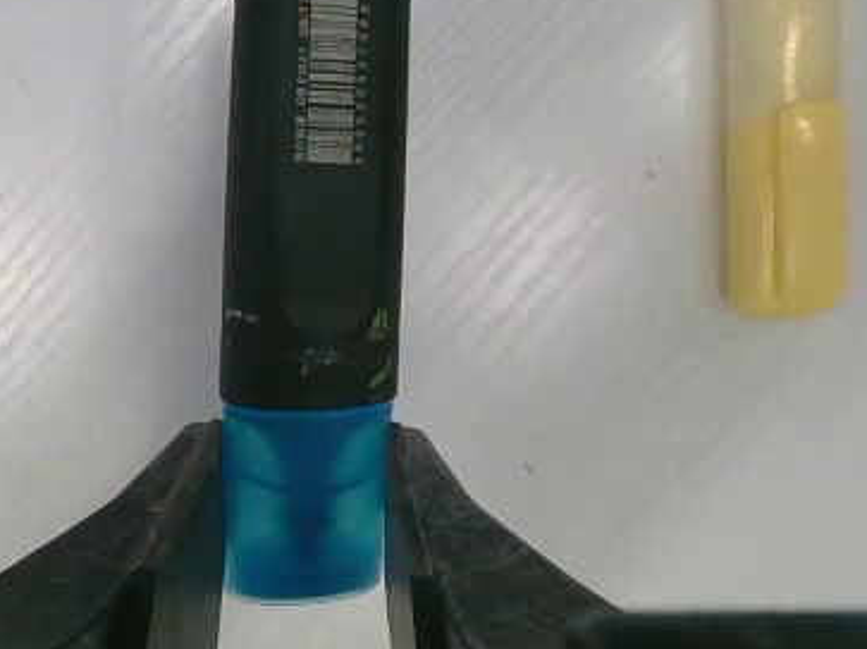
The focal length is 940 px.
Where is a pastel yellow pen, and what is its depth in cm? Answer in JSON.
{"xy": [784, 141], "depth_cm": 18.7}
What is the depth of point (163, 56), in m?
0.178
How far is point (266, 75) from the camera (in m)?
0.126
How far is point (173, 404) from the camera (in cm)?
18.8
